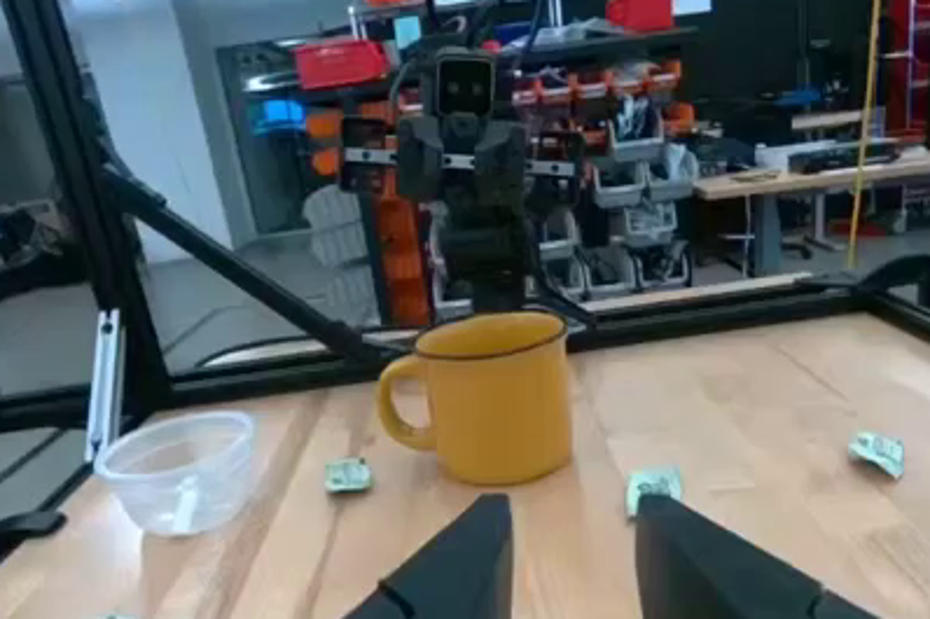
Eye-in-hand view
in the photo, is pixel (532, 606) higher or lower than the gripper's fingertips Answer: Pixel (532, 606) is lower in the photo.
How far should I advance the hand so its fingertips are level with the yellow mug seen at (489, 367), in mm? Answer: The yellow mug seen at (489, 367): 356 mm.
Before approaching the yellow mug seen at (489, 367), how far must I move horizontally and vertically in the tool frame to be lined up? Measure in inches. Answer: Go 0.6 in left and 3.7 in down.
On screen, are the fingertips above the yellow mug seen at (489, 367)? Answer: No.
